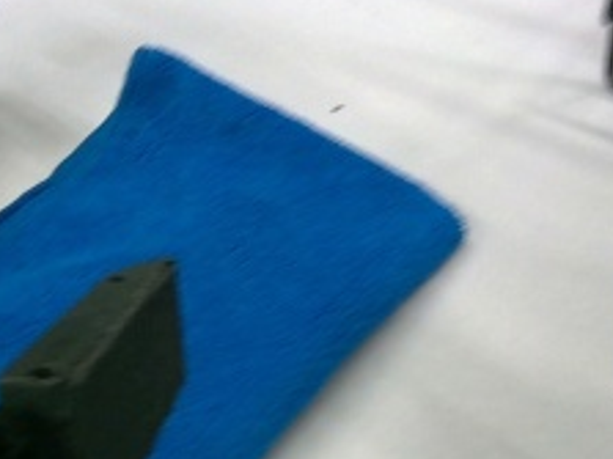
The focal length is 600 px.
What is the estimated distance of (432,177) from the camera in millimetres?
218

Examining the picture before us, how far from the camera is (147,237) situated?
22.3 cm

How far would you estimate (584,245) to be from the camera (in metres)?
0.183

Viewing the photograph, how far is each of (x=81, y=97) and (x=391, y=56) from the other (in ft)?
0.517

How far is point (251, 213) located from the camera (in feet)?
0.707

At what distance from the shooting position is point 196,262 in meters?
0.208

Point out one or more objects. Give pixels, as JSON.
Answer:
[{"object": "blue cloth", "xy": [182, 278]}]

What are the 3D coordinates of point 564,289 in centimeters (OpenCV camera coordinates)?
(7.9, 1.8, 17.6)

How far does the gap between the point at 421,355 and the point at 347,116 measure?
0.116 metres

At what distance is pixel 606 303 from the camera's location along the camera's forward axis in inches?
6.66

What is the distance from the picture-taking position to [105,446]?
0.232 ft

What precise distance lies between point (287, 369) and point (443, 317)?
50 millimetres

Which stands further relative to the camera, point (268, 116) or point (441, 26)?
point (441, 26)

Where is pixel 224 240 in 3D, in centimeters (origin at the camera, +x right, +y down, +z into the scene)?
(-2.8, 0.4, 21.1)

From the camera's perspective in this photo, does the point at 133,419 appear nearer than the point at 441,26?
Yes

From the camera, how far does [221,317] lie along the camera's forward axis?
19.0 cm

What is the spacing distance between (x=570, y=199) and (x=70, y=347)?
173 mm
